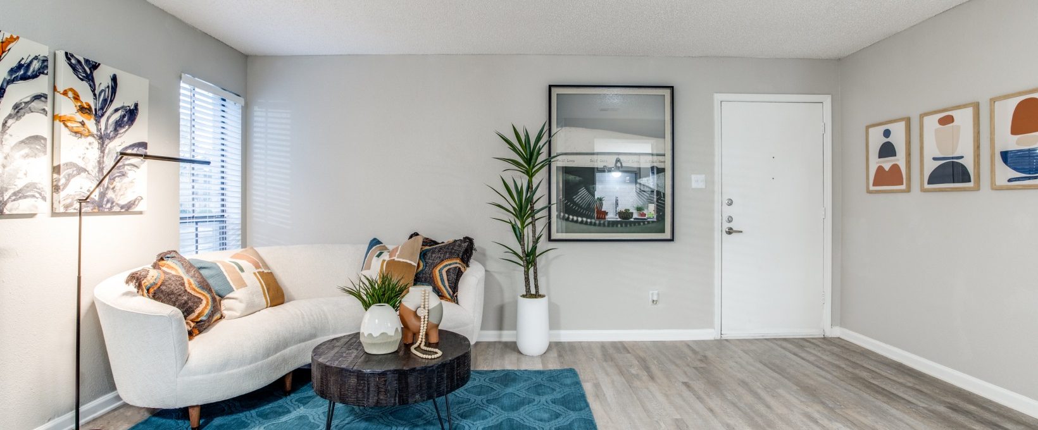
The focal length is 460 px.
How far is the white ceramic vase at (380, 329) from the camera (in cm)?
203.1
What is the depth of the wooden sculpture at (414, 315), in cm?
217.6
